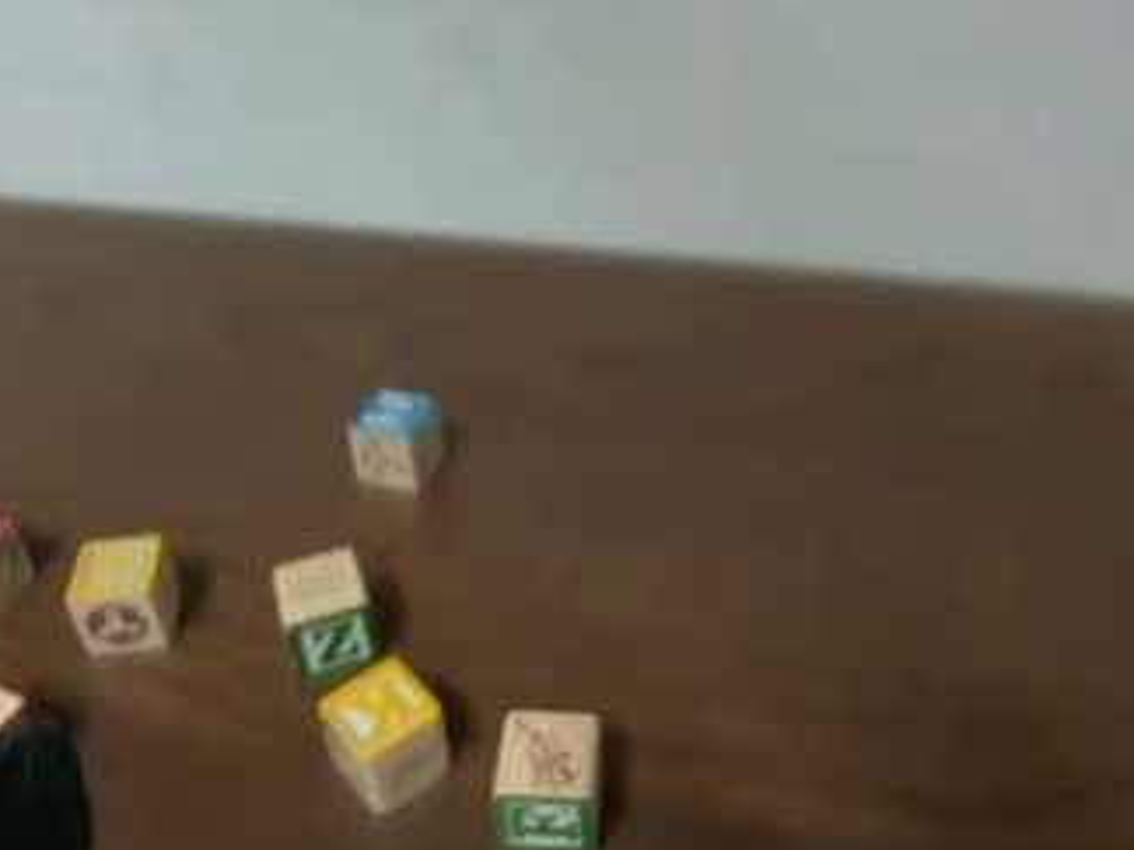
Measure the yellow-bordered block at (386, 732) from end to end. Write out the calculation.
Actual size ~ 4.1 cm
Edge pixels: (350, 678), (422, 786)
Size in pixels = sqrt((422 - 350)**2 + (786 - 678)**2) = 130 px
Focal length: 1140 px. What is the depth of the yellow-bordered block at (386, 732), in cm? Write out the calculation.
Distance = focal length * actual size / size in pixels = 1140 * 4.1 / 130 = 36.0 cm
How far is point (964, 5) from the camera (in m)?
0.518
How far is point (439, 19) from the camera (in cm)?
57.5
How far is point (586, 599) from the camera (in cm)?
43.5
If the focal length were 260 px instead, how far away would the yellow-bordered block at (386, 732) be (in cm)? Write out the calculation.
Distance = focal length * actual size / size in pixels = 260 * 4.1 / 130 = 8.2 cm
